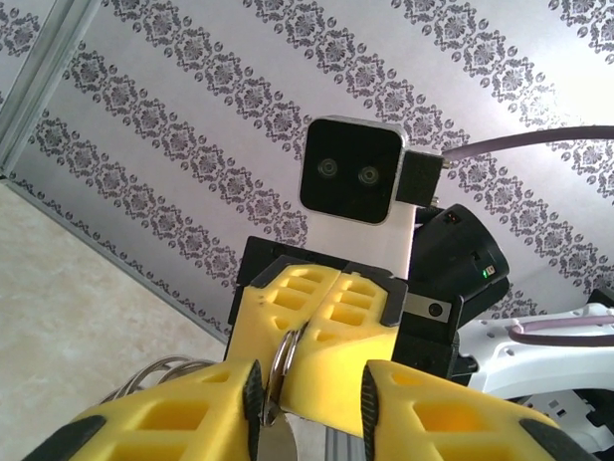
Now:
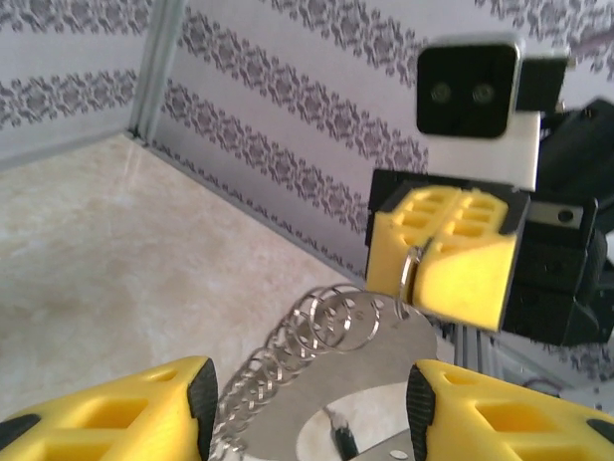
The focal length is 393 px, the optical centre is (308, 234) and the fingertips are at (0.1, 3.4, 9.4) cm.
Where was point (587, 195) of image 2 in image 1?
[454, 292]
